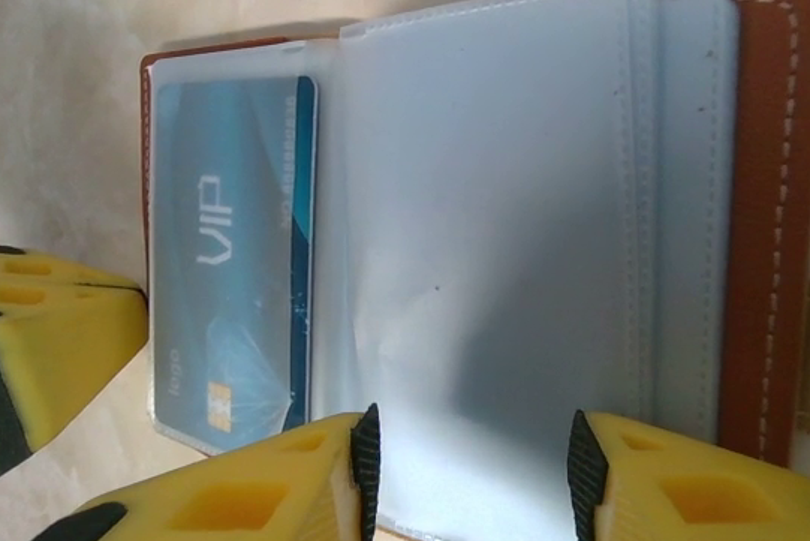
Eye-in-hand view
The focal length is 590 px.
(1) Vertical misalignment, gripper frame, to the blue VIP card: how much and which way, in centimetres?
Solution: 3.2 up
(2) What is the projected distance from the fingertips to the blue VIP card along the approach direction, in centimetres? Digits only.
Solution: 5.4
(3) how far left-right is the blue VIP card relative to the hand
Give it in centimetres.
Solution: 5.2 to the left
